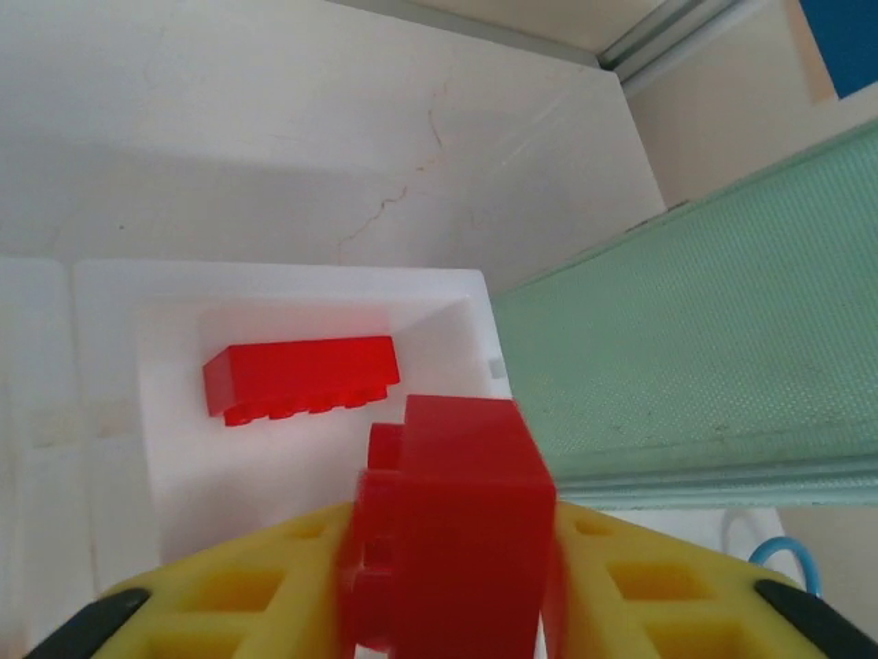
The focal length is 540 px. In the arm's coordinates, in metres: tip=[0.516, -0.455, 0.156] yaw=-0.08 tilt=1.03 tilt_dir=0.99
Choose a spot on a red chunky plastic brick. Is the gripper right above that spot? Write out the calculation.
Red chunky plastic brick: at (446, 529)
Where the gripper would land: (223, 542)
Gap right in the image ≈ -0.015 m, ignoring height (the point only appears right of the landing spot because of the viewpoint)
Gap up in the image ≈ -0.001 m
Image right, in the arm's axes = (cos(yaw), sin(yaw)) = (cos(-0.08), sin(-0.08)) = (0.997, -0.080)
Image up, in the arm's axes = (-sin(yaw), cos(yaw)) = (0.080, 0.997)
Move = gap right × image right + gap up × image up = -0.015 × (0.997, -0.080) + (-0.001) × (0.080, 0.997) = (-0.015, 0.000) m
New position = tip + move = (0.516, -0.455) + (-0.015, 0.000) = (0.501, -0.455) m
Distance to move = √((-0.015)² + 0.000²) = 0.015 m
Lined up (within 0.02 m)? 0.015 < 0.02, so yes
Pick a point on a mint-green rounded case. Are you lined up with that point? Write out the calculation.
Mint-green rounded case: at (700, 330)
Where the gripper would land: (223, 542)
Gap right in the image ≈ 0.096 m
Gap up in the image ≈ 0.059 m
Image right, in the arm's axes = (cos(yaw), sin(yaw)) = (cos(-0.08), sin(-0.08)) = (0.997, -0.080)
Image up, in the arm's axes = (-sin(yaw), cos(yaw)) = (0.080, 0.997)
Move = gap right × image right + gap up × image up = 0.096 × (0.997, -0.080) + 0.059 × (0.080, 0.997) = (0.100, 0.051) m
New position = tip + move = (0.516, -0.455) + (0.100, 0.051) = (0.616, -0.404) m
Distance to move = √(0.100² + 0.051²) = 0.112 m
Lined up (within 0.02 m)? 0.112 ≥ 0.02, so no
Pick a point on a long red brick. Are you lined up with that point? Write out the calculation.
Long red brick: at (302, 378)
Where the gripper would land: (223, 542)
Gap right in the image ≈ 0.009 m
Gap up in the image ≈ 0.052 m
Image right, in the arm's axes = (cos(yaw), sin(yaw)) = (cos(-0.08), sin(-0.08)) = (0.997, -0.080)
Image up, in the arm's axes = (-sin(yaw), cos(yaw)) = (0.080, 0.997)
Move = gap right × image right + gap up × image up = 0.009 × (0.997, -0.080) + 0.052 × (0.080, 0.997) = (0.013, 0.051) m
New position = tip + move = (0.516, -0.455) + (0.013, 0.051) = (0.529, -0.404) m
Distance to move = √(0.013² + 0.051²) = 0.053 m
Lined up (within 0.02 m)? 0.053 ≥ 0.02, so no
